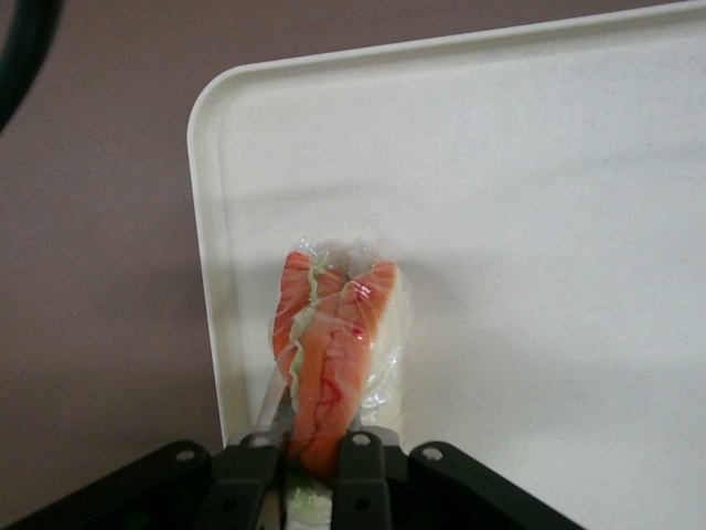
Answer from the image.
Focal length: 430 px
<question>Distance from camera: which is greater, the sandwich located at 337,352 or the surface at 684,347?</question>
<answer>The surface at 684,347.</answer>
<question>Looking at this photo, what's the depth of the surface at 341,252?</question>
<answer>21.3 cm.</answer>
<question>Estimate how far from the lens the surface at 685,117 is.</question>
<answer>18.1 cm.</answer>
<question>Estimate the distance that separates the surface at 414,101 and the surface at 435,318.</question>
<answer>10.4 cm.</answer>
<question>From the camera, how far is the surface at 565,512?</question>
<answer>21.4 cm.</answer>
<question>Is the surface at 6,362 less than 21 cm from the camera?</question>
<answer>No.</answer>
